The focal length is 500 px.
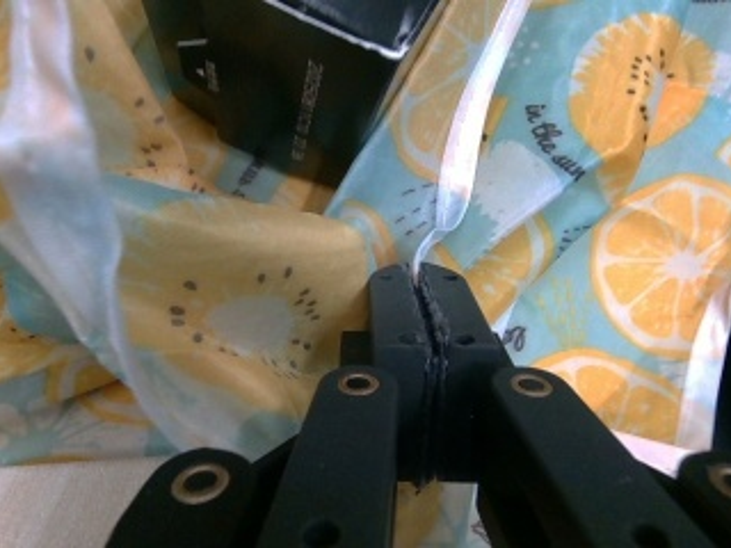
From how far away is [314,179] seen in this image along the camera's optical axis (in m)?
0.126

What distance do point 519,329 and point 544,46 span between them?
68 millimetres

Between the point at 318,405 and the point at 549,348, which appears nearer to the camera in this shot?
the point at 318,405

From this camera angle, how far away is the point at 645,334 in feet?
0.413

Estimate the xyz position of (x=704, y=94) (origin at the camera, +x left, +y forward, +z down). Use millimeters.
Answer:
(-106, 152, -56)

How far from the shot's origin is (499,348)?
7.6 centimetres

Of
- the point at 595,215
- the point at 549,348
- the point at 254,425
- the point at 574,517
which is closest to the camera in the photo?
the point at 574,517

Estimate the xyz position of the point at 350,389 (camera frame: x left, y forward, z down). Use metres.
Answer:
(0.002, 0.071, 0.017)

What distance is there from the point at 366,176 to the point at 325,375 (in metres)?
0.044

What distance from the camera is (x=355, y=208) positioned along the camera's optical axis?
9.6 cm

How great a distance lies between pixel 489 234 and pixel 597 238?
4.7cm

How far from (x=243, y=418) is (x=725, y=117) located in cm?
16.5

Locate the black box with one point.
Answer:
(275, 81)

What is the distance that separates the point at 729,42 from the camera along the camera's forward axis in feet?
0.500

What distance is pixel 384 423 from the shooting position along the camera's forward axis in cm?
6.2

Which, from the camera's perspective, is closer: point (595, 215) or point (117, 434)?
point (117, 434)

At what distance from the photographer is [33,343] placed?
0.091 meters

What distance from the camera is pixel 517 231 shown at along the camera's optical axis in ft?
0.376
